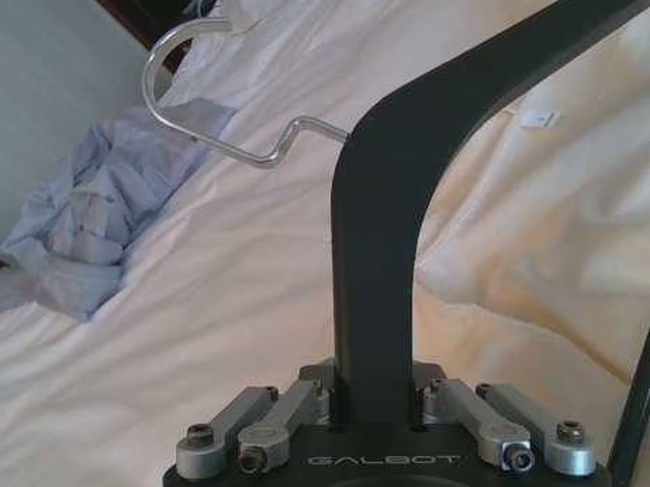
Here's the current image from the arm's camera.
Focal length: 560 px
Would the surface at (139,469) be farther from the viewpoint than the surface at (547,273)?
yep

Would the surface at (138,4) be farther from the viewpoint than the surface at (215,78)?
yep

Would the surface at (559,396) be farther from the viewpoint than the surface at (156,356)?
nope

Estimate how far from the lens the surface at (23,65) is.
That's 297.6 centimetres.

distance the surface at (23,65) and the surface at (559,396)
I'd say 338.7 centimetres.

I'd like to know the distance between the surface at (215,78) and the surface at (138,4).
Around 245.9 centimetres.

